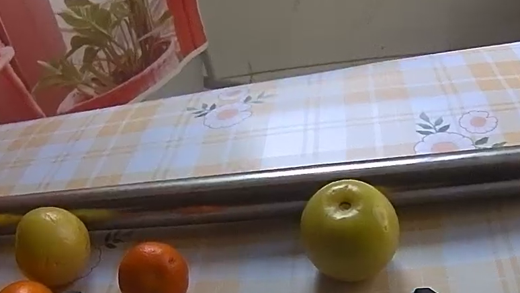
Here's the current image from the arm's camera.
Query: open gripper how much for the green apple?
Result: 1.8 in
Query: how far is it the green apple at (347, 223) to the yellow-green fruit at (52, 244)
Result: 6.2 in
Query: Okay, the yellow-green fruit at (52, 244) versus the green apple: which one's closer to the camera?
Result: the green apple
